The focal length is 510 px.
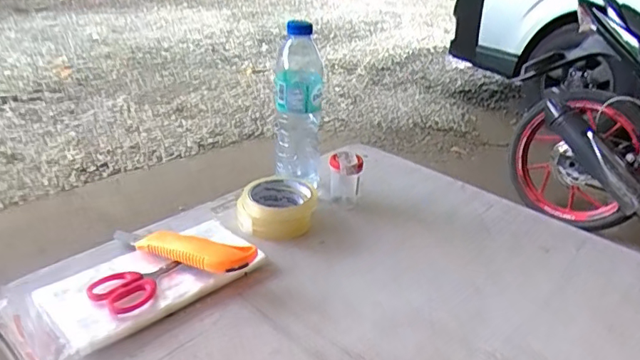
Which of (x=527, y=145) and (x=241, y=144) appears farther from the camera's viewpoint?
(x=241, y=144)

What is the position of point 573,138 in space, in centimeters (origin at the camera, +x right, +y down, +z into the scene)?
(88.3, -14.5, 176.6)

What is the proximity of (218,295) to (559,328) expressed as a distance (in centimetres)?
34.1

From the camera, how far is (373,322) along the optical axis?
499mm

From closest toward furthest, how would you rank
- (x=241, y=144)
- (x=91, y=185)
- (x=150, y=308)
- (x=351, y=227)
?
1. (x=150, y=308)
2. (x=351, y=227)
3. (x=91, y=185)
4. (x=241, y=144)

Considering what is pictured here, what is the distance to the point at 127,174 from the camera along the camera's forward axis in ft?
7.468

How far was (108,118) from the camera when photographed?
2.722 meters

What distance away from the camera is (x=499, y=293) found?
0.549 meters

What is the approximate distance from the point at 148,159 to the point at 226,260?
6.511 ft

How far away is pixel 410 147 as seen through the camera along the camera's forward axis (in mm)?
2619

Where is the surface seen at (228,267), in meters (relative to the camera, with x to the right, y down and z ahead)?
(-0.092, 0.087, 0.506)

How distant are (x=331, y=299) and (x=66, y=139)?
2.305 meters

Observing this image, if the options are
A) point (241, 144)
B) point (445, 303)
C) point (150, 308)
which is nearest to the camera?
point (150, 308)

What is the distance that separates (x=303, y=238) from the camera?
23.86 inches

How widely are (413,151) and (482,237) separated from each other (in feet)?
6.545

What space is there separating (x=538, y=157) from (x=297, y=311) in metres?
1.797

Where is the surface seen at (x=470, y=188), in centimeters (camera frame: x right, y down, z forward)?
(22.9, 1.4, 77.2)

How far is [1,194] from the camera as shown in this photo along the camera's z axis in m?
2.034

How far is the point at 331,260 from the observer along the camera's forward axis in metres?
0.584

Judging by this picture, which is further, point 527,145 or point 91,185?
point 91,185

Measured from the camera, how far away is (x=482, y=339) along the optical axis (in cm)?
48.6

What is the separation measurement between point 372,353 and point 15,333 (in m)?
0.316
